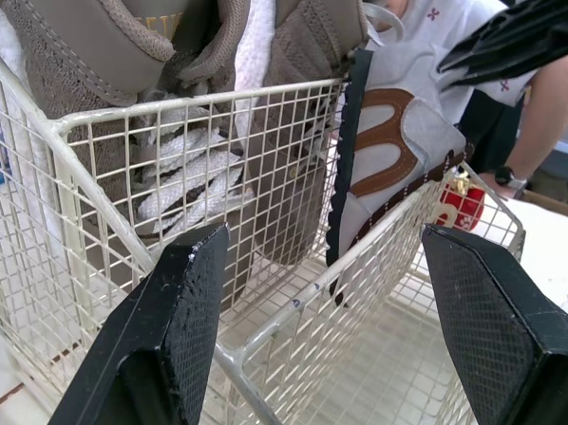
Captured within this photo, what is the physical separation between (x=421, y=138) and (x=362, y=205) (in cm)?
4.9

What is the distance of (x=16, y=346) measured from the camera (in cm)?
22.4

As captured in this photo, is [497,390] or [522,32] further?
[522,32]

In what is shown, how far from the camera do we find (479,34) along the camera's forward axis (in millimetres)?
199

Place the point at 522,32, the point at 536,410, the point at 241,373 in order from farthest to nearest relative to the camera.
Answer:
the point at 522,32
the point at 241,373
the point at 536,410

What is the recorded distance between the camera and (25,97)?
10.4 centimetres

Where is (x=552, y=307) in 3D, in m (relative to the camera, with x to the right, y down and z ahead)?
(0.046, 0.016, 0.062)

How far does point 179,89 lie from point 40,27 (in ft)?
0.17

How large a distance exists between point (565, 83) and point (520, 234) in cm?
70.3

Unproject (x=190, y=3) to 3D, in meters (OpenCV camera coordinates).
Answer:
(-0.034, -0.076, 0.134)

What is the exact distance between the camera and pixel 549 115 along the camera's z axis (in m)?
0.78

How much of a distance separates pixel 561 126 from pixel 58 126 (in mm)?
961

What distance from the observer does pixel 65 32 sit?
0.336ft

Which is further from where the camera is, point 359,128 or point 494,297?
point 359,128

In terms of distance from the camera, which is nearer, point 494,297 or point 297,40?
point 494,297

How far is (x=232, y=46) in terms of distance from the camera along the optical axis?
134 mm

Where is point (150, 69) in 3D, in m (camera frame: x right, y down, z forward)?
(-0.042, -0.045, 0.117)

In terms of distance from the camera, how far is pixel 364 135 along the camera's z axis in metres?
0.21

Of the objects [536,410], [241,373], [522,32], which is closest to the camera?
[536,410]

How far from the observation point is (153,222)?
162mm

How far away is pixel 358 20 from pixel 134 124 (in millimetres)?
145

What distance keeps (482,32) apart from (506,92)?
28.72 inches

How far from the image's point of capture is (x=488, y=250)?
0.243ft
